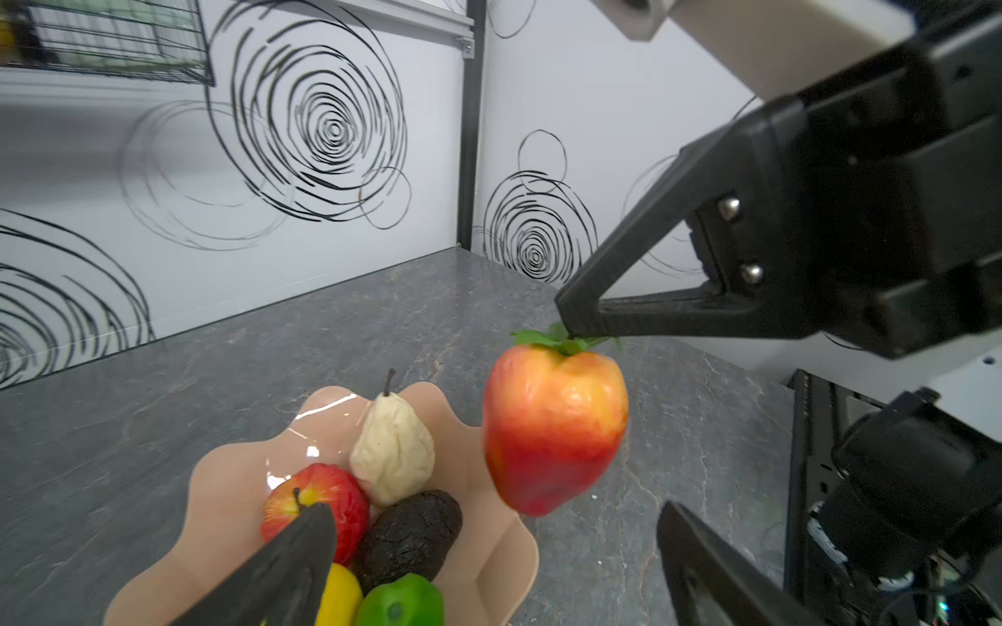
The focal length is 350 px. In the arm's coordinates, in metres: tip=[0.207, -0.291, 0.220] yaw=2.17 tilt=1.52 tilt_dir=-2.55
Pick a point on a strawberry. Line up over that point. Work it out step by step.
Strawberry: pixel (553, 428)
Where the gripper would land: below the image
Gap right in the image: about 0.021 m
Gap up in the image: about 0.033 m
Image right, in the arm's axes = (cos(yaw), sin(yaw)) = (cos(2.17), sin(2.17)) = (-0.564, 0.826)
Image up, in the arm's axes = (-sin(yaw), cos(yaw)) = (-0.826, -0.564)
Move = gap right * image right + gap up * image up = 0.021 * (-0.564, 0.826) + 0.033 * (-0.826, -0.564) = (-0.039, -0.001) m
New position = tip + move = (0.207, -0.291) + (-0.039, -0.001) = (0.168, -0.292) m
Length of the move = sqrt((-0.039)^2 + (-0.001)^2) = 0.039 m
Lined up before moving (within 0.02 m)? 0.039 >= 0.02, so no
